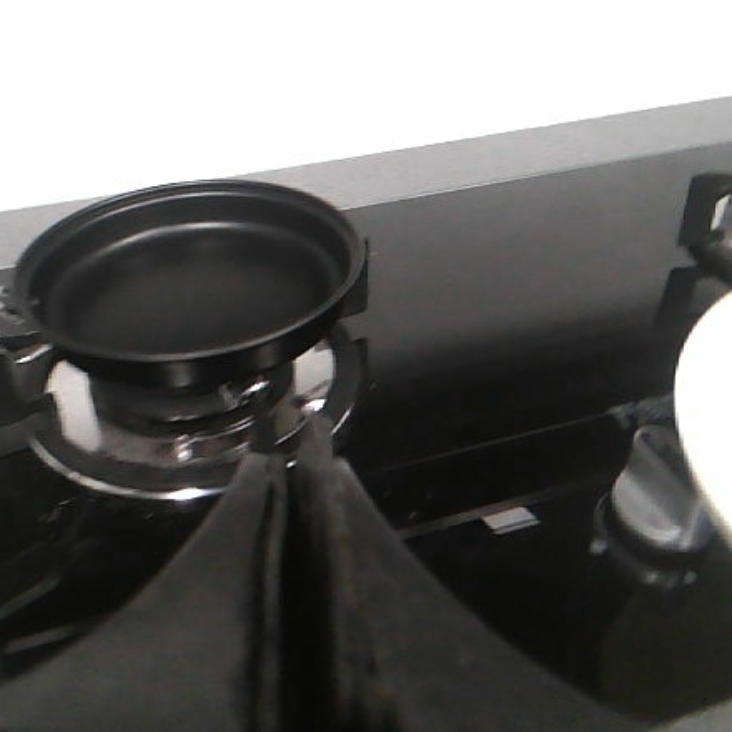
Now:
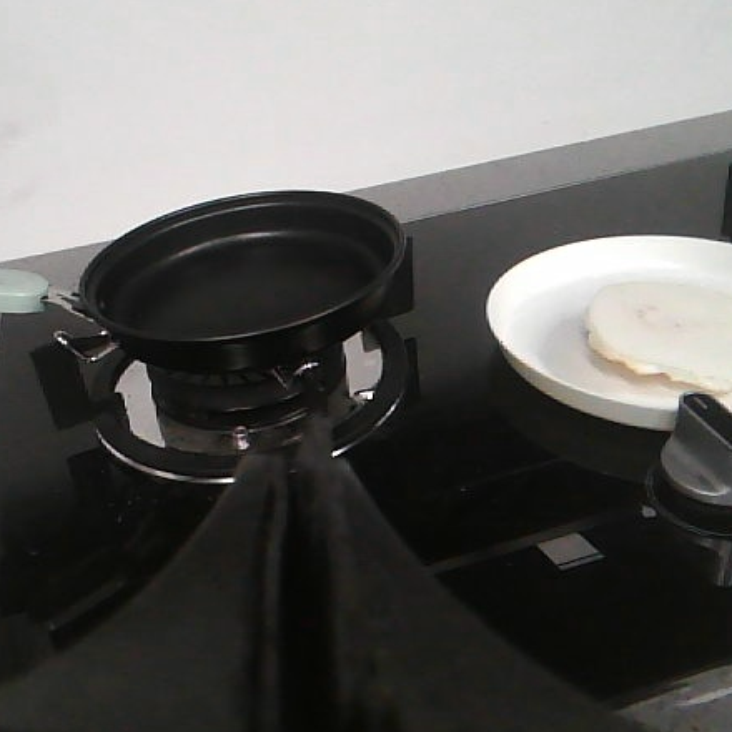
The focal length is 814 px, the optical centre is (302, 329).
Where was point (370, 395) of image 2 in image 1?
[320, 404]
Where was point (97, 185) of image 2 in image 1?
[36, 149]
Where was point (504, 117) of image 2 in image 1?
[466, 99]
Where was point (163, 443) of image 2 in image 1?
[100, 450]
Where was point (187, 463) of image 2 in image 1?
[125, 475]
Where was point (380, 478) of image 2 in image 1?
hidden
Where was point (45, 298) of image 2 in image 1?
out of view
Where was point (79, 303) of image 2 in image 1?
[9, 302]
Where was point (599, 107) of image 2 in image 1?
[561, 93]
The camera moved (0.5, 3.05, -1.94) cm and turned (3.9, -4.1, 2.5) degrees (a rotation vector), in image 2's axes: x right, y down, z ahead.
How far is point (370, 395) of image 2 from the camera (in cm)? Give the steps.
Same point in image 1: (320, 404)
Lens distortion: small
Without the rotation = (320, 404) rotated by (-3.9, 4.1, -2.5) degrees = (383, 459)
Shift in y = 459 - 395 = 64 px
Pixels from centre = 459 - 329 = 130 px
Depth = (focal length * move down - pixels from centre * move ahead) / shift = (814 * 3.05 - 130 * (-1.94)) / 64 = (2482.7 - (-252.2)) / 64 = 2734.9 / 64 = 42.7 cm
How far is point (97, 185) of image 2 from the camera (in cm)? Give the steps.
Same point in image 1: (36, 149)
Lens distortion: small
Without the rotation = (36, 149) rotated by (-3.9, 4.1, -2.5) degrees = (96, 220)
Shift in y = 220 - 185 = 35 px
Pixels from centre = 220 - 329 = -109 px
Depth = (focal length * move down - pixels from centre * move ahead) / shift = (814 * 3.05 - (-109) * (-1.94)) / 35 = (2482.7 - 211.46) / 35 = 2271.24 / 35 = 64.9 cm
